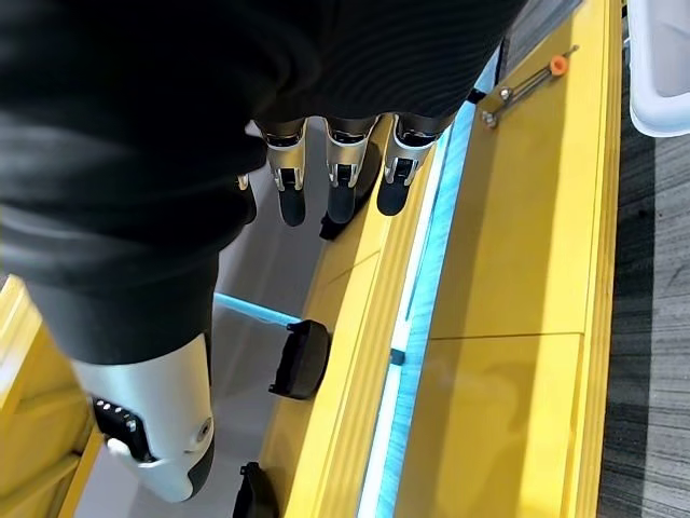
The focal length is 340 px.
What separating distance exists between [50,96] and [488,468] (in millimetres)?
579

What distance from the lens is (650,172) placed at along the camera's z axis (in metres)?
0.557

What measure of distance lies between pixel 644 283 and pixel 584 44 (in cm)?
41.4

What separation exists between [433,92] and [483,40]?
0.014 metres

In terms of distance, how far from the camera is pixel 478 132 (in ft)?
2.617

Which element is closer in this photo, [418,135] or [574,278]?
[418,135]

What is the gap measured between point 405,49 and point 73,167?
0.062m

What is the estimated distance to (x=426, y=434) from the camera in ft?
2.038

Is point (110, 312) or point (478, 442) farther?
point (478, 442)

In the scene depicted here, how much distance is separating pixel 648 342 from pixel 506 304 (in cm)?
20.0

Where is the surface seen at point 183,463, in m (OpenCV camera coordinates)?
(-0.037, 0.048, 0.088)

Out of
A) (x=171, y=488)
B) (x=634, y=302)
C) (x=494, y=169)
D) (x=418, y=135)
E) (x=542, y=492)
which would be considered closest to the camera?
(x=171, y=488)

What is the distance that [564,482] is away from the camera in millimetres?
377

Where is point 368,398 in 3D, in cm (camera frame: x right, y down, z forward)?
(3.9, 12.1, 33.5)

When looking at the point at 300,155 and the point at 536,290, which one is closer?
the point at 300,155

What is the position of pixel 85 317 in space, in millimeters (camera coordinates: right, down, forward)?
(-43, 8, 61)

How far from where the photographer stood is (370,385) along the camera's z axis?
0.338m

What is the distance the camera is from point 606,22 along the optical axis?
1.802 ft

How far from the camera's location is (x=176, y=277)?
63 mm

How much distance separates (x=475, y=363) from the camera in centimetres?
56.1

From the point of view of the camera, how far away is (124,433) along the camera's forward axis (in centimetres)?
7.7

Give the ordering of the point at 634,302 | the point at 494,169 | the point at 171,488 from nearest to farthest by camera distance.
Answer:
the point at 171,488 → the point at 634,302 → the point at 494,169

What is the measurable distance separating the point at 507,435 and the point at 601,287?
0.228 metres
